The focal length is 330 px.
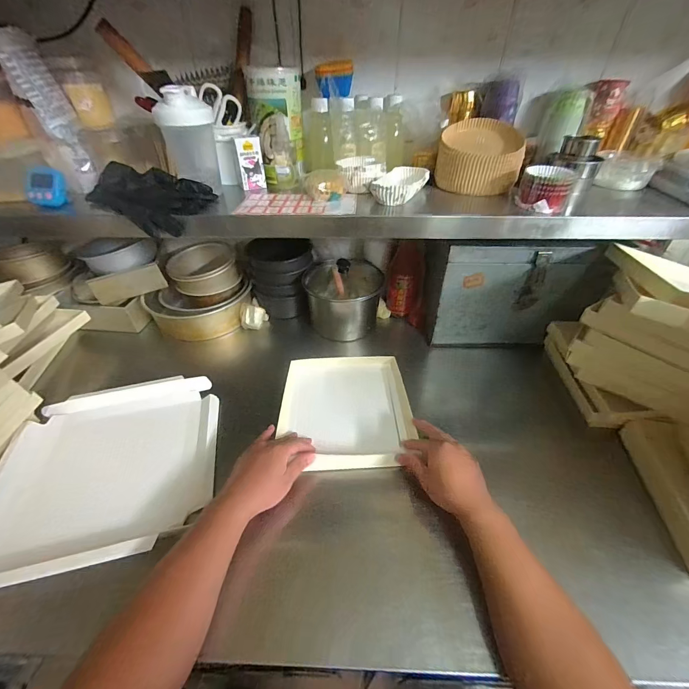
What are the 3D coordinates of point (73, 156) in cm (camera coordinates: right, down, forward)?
(-48.9, -34.0, 59.7)

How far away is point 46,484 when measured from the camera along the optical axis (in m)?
0.516

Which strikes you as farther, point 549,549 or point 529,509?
point 529,509

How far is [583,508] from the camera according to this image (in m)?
0.506

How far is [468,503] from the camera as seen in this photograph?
1.417 ft

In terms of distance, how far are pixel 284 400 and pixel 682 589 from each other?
2.052 ft

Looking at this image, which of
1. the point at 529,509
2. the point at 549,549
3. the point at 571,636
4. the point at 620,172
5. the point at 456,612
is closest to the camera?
the point at 571,636

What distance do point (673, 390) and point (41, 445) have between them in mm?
980

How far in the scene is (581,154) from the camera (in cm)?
59.5

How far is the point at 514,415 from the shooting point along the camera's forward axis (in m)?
0.732

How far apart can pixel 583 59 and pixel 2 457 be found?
124.3 cm

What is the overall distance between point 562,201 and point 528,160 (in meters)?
0.230

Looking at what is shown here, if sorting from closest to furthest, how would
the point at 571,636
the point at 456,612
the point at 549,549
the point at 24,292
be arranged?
the point at 571,636 → the point at 456,612 → the point at 549,549 → the point at 24,292

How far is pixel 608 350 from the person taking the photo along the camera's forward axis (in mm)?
541

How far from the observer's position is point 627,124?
0.656 metres

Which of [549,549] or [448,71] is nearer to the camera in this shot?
[549,549]

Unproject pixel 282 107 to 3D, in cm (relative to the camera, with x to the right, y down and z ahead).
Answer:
(-11.2, -43.0, 60.2)

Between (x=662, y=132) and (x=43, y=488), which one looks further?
(x=662, y=132)

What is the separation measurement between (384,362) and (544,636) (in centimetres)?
47.9

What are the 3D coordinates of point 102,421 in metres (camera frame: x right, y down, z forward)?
(-0.443, 0.142, 0.606)

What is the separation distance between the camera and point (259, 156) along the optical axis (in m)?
0.629

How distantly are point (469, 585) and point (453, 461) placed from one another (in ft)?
0.493

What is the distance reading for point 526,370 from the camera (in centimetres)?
75.0
